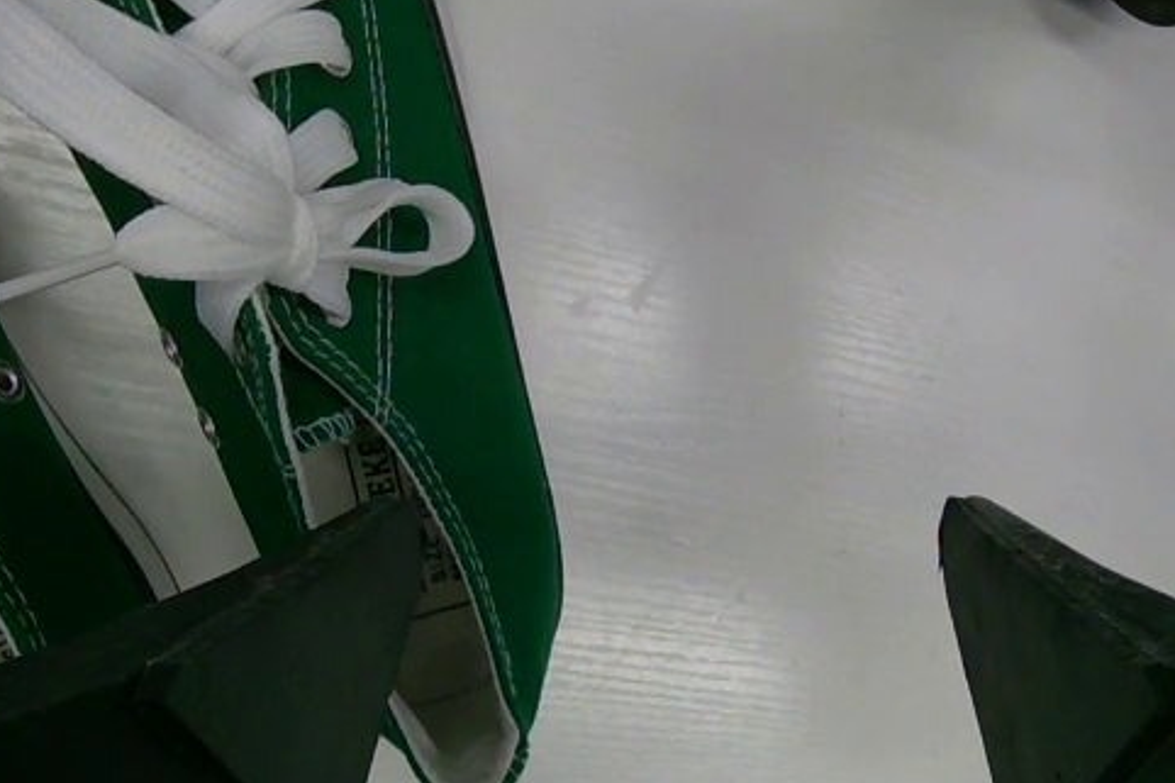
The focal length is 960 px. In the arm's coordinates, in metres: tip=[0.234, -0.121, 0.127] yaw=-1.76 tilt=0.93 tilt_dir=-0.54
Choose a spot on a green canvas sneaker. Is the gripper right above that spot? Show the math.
Green canvas sneaker: pixel (191, 8)
Going straight down, the gripper lands at: (539, 466)
Gap right in the picture ≈ -0.071 m
Gap up in the picture ≈ 0.089 m
Picture right, in the arm's axes = (cos(yaw), sin(yaw)) = (cos(-1.76), sin(-1.76)) = (-0.188, -0.982)
Picture up, in the arm's axes = (-sin(yaw), cos(yaw)) = (0.982, -0.188)
Move = gap right * picture right + gap up * picture up = -0.071 * (-0.188, -0.982) + 0.089 * (0.982, -0.188) = (0.101, 0.053) m
New position = tip + move = (0.234, -0.121) + (0.101, 0.053) = (0.335, -0.068) m
Distance to move = sqrt(0.101^2 + 0.053^2) = 0.114 m
Lined up (within 0.02 m)? 0.114 >= 0.02, so no
